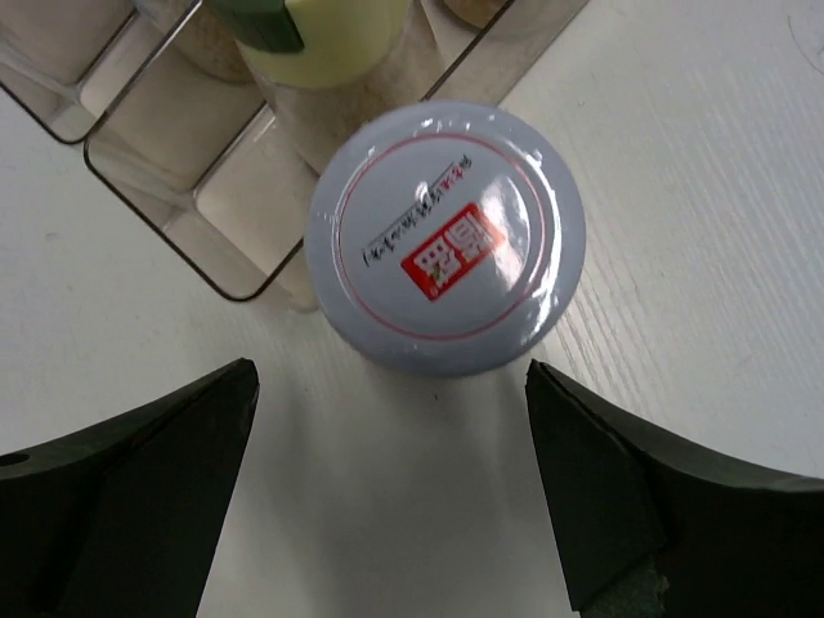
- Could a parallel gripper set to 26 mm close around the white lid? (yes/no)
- no
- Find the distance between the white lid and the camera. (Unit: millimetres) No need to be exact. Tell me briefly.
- Estimated at 106 mm.
